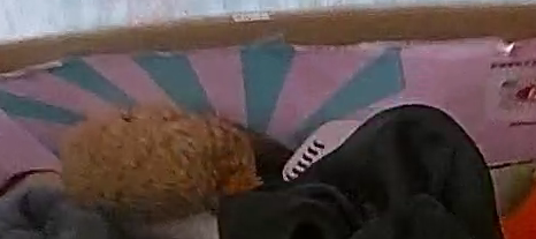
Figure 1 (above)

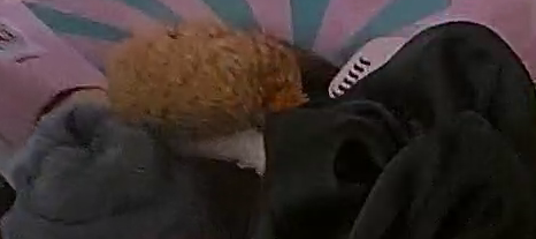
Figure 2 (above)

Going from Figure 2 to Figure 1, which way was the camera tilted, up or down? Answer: Up
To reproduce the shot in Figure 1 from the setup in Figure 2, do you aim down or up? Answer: Up
